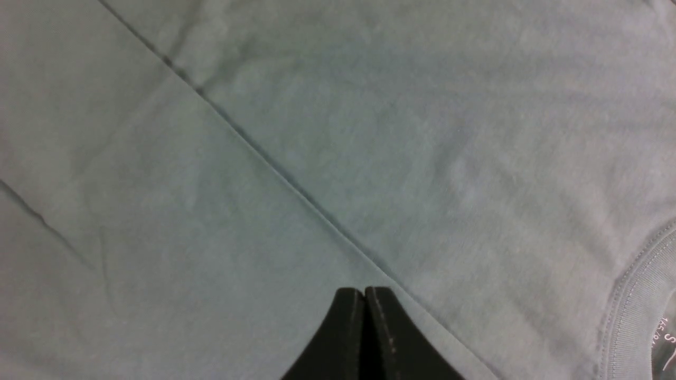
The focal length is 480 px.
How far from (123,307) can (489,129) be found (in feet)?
0.684

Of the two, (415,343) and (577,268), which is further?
(577,268)

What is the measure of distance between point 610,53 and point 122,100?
0.822 feet

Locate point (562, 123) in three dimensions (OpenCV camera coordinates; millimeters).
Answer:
(110, -39, 247)

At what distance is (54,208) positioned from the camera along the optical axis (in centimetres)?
24.5

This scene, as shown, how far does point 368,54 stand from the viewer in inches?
9.70

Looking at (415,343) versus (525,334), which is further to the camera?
(525,334)

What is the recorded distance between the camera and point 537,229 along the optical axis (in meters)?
0.248

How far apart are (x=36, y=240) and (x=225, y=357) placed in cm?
11.3

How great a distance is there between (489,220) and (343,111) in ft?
0.309

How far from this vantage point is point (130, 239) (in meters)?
0.245

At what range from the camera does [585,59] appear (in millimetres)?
246

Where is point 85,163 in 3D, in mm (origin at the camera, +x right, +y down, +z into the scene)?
(-134, -18, 246)

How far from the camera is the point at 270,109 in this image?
9.71 inches

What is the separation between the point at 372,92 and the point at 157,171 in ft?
0.386

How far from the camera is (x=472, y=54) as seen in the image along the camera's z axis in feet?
0.808

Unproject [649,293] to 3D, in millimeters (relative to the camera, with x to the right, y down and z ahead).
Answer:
(155, 49, 248)

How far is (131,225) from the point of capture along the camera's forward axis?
245 mm

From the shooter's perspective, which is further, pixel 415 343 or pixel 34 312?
pixel 34 312

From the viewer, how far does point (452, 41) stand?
246mm

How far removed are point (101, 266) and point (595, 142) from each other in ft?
0.855
